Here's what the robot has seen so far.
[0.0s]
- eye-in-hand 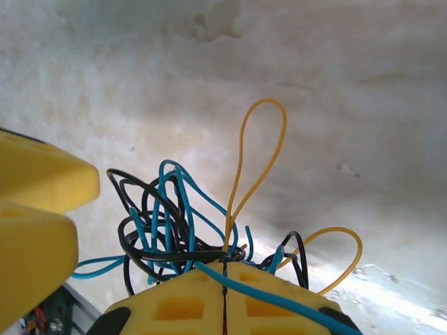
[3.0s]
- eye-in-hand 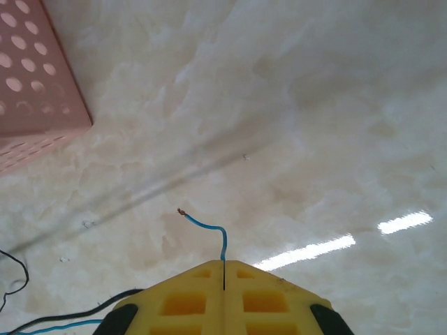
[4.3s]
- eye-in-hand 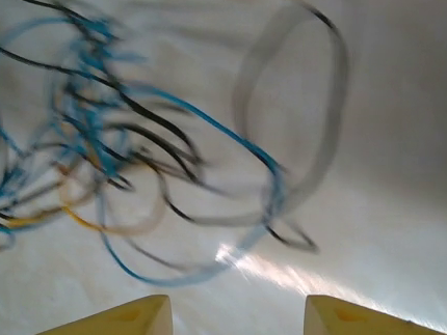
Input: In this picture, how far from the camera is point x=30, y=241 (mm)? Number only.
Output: 258
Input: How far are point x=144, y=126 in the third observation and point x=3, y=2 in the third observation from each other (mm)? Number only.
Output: 133
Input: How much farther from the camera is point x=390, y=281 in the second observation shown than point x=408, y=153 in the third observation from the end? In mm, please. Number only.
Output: 36
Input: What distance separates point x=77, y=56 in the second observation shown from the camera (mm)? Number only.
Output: 206
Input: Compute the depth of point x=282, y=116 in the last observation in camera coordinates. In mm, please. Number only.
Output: 166
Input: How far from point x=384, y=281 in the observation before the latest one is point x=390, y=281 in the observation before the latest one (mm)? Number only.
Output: 3
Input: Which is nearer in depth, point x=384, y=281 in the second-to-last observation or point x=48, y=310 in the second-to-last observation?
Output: point x=384, y=281 in the second-to-last observation
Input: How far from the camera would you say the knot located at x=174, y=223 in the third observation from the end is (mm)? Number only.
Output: 120
